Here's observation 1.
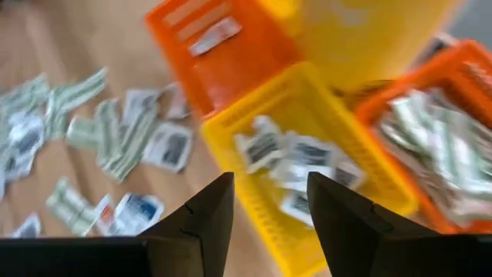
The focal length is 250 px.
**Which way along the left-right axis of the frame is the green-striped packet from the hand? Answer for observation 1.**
left

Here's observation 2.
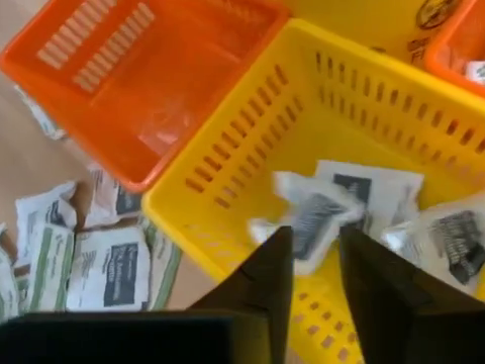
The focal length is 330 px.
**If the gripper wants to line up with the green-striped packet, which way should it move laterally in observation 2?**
left

